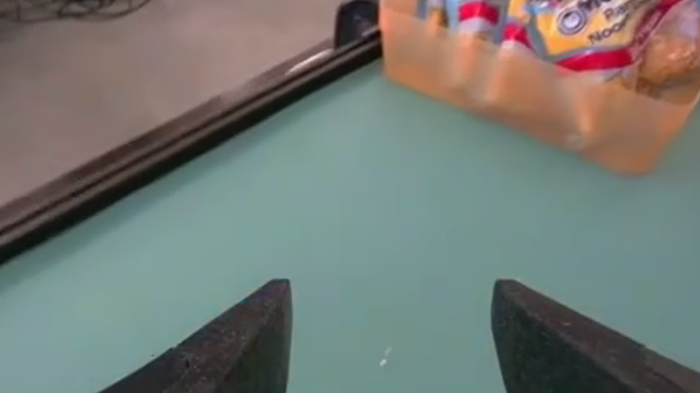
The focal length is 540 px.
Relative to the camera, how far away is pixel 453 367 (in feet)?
0.91

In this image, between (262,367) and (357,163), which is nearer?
(262,367)

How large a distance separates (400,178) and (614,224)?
0.15 m

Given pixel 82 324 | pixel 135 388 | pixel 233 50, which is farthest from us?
pixel 233 50

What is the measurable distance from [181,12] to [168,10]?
7.0 centimetres

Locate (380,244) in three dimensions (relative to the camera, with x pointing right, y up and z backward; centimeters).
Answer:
(1.9, -3.0, -33.8)

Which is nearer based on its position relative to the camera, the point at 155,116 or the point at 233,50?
the point at 155,116

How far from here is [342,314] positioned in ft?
0.98

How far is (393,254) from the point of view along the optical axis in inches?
13.09

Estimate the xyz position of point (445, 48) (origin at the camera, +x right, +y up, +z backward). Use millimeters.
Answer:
(76, 118, -432)

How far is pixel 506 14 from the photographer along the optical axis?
444 mm

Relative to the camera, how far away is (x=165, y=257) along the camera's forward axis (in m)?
0.33

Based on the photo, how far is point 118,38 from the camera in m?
2.39

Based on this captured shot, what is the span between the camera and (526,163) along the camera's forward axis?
15.81 inches

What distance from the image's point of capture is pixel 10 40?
2.36m

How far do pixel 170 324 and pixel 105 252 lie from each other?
7.2 centimetres

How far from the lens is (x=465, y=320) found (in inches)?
11.75

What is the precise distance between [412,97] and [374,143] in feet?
0.24

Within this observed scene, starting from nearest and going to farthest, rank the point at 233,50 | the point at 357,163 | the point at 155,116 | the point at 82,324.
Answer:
the point at 82,324, the point at 357,163, the point at 155,116, the point at 233,50

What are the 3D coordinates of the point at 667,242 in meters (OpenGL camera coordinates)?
(0.205, -0.030, -0.346)

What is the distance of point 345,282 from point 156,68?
84.58 inches

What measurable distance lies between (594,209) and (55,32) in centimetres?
265.6

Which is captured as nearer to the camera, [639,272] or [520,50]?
[639,272]
